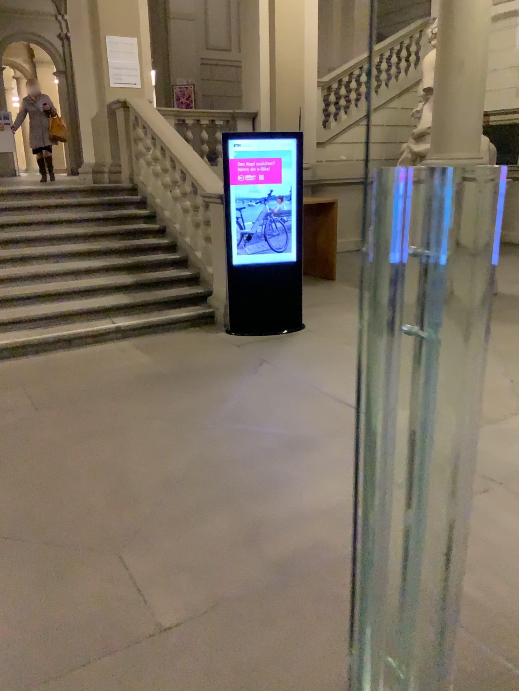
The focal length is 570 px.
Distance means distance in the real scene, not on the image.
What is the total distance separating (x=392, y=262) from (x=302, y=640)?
4.96ft

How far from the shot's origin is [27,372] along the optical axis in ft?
14.9

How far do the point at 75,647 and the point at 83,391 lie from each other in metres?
2.40

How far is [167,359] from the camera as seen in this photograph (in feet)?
15.6

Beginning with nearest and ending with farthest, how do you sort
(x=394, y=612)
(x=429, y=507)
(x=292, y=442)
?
(x=429, y=507) < (x=394, y=612) < (x=292, y=442)

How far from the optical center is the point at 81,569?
7.52 feet

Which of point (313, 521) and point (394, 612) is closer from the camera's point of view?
point (394, 612)

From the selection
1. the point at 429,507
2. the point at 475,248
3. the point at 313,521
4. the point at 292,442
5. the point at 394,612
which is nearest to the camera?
the point at 475,248

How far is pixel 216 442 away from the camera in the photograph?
3.33m

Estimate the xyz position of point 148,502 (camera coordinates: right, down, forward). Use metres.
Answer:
(-0.52, 0.79, 2.74)

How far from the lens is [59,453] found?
3.23 m

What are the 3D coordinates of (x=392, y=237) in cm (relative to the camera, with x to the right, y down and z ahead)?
(22, -16, 93)

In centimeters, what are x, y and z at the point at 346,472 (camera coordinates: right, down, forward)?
(45, 69, 295)

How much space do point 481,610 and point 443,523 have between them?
4.76 ft

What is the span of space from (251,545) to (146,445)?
1.11 metres

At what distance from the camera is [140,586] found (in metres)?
2.19

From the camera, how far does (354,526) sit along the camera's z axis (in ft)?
8.14

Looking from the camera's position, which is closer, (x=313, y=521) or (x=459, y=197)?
(x=459, y=197)

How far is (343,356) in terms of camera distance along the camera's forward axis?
15.3 ft

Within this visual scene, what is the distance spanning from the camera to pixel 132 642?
1.93 m

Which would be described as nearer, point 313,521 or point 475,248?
point 475,248

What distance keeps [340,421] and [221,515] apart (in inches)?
47.1

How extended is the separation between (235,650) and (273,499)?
0.91 m
